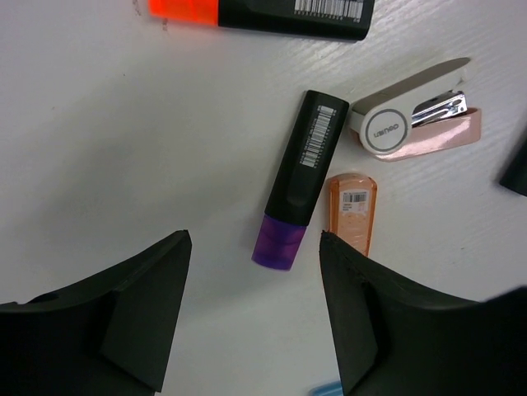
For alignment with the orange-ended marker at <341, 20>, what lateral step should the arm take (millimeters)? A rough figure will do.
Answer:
right by 43
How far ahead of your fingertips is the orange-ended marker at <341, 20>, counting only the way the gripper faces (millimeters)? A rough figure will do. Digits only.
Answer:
80
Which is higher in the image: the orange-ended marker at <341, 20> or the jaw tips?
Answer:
the orange-ended marker at <341, 20>
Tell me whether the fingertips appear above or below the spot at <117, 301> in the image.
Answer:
above
